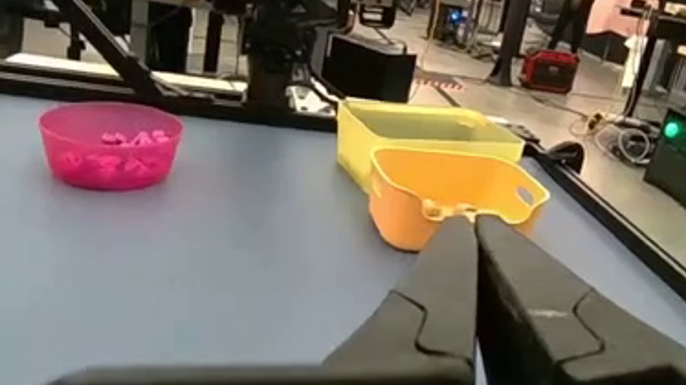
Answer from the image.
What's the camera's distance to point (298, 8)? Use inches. That's 21.9 inches.
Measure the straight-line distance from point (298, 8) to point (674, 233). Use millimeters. ~2750 millimeters
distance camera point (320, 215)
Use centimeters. The camera is 54.1 centimeters from point (320, 215).
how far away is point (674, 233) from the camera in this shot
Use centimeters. Its depth is about 273.3 centimeters.
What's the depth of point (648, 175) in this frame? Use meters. I'd estimate 3.389 meters.
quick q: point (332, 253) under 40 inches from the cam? Yes.
